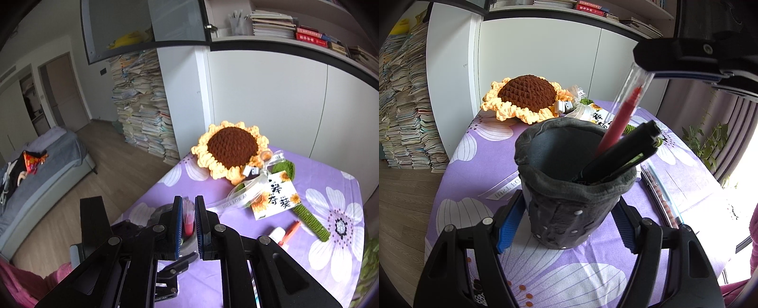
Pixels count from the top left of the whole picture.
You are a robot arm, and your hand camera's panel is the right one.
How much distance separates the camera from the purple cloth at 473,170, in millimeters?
172
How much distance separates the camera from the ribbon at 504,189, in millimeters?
161
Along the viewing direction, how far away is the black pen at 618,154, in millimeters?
62
